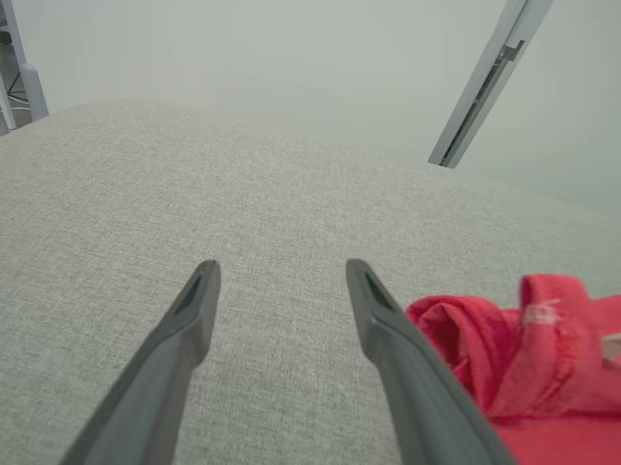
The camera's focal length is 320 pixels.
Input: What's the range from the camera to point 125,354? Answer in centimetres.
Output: roughly 14.1 centimetres
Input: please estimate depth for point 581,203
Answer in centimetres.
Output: roughly 74.1 centimetres
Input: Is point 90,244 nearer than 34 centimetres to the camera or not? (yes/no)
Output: yes
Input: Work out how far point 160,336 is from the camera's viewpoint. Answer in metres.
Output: roughly 0.073 metres
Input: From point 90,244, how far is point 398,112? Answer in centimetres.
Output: roughly 62.5 centimetres
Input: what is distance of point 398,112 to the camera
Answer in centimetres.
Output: roughly 66.2 centimetres
